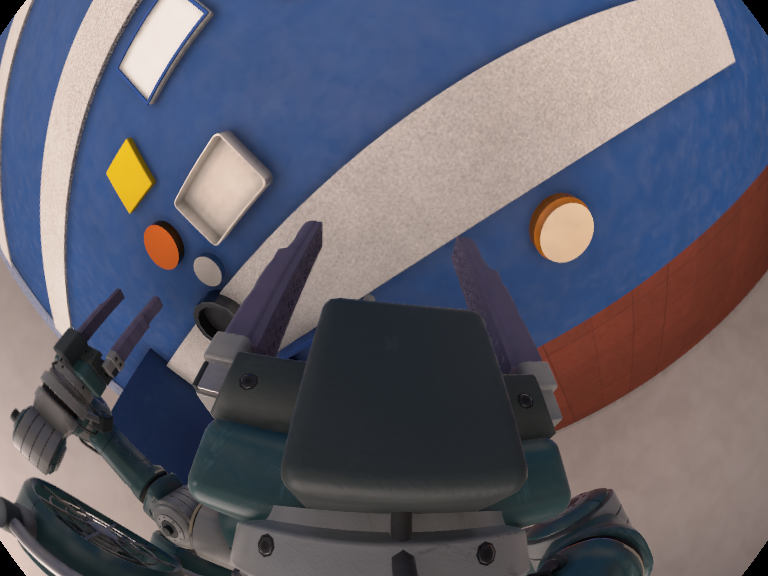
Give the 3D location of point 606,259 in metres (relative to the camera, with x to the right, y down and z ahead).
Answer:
(0.380, -0.049, 0.364)

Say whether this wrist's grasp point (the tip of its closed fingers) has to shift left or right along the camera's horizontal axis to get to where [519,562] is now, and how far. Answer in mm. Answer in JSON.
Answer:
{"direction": "right", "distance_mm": 19}

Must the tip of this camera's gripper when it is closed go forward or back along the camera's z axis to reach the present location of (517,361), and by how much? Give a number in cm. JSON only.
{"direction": "back", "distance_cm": 8.2}

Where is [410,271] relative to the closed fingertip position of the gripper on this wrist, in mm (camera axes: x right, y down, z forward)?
(36, 5, 235)

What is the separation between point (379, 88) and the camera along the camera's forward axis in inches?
10.10

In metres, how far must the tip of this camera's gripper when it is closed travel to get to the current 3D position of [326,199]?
0.195

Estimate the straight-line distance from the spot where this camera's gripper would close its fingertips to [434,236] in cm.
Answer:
19.9

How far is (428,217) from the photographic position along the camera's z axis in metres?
0.336

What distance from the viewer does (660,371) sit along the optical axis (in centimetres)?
204.5

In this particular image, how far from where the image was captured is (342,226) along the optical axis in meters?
0.349

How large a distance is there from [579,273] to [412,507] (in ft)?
1.596

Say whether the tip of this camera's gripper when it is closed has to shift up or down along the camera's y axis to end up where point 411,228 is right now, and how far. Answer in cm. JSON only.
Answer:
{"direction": "up", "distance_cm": 4.7}

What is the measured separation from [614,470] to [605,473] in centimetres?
11.2

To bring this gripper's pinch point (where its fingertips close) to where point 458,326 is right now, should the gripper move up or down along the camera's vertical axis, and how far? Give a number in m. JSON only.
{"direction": "down", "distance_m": 0.036}

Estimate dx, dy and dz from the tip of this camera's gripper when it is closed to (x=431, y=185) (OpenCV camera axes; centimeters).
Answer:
(5.4, -9.3, 14.5)

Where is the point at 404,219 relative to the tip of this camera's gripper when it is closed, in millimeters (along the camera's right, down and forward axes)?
(23, -57, 173)

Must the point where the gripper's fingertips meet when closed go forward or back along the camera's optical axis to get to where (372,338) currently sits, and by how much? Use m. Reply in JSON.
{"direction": "back", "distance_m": 0.123}

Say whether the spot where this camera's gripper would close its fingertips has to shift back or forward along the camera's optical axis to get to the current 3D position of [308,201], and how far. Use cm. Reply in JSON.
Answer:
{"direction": "forward", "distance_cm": 16.3}

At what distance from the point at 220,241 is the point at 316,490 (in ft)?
1.334

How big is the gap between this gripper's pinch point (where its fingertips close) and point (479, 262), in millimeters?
57
